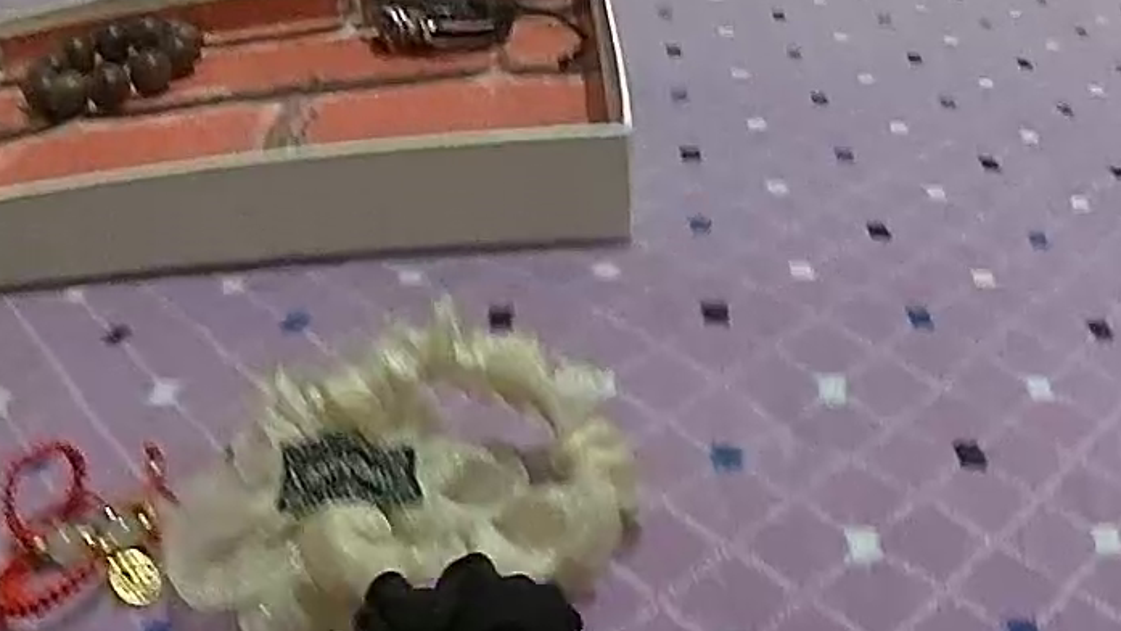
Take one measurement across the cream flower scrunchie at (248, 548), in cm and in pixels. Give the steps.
Actual size: about 8.6 cm
Edge pixels: (165, 548), (606, 418)
Size in pixels = sqrt((606 - 165)^2 + (548 - 418)^2) = 460 px
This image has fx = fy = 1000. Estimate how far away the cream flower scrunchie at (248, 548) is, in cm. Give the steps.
Depth = focal length * actual size / size in pixels = 1000 * 8.6 / 460 = 18.7 cm
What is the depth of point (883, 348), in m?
0.229
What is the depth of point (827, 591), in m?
0.174
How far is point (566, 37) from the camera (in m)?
0.407
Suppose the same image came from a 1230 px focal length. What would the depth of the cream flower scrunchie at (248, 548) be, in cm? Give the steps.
Depth = focal length * actual size / size in pixels = 1230 * 8.6 / 460 = 23.0 cm
